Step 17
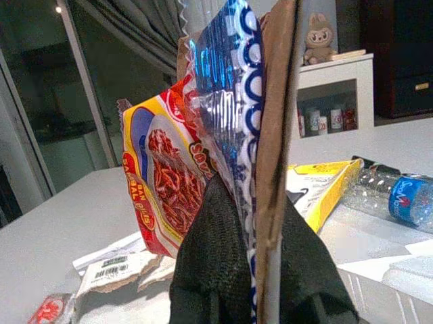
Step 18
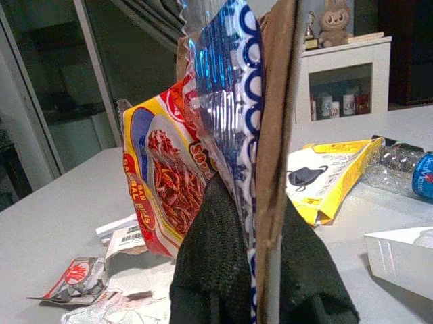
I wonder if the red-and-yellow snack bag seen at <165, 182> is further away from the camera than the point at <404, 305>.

No

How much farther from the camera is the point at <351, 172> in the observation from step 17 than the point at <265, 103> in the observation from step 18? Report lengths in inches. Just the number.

12.3

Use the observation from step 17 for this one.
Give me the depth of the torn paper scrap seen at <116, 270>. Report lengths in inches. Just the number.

10.3

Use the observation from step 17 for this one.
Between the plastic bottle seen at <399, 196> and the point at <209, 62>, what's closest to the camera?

point at <209, 62>

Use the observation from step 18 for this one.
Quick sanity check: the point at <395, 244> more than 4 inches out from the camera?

Yes

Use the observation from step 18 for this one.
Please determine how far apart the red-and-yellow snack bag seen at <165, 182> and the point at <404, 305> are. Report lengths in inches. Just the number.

7.3

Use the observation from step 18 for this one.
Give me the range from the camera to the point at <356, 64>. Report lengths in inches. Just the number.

40.6

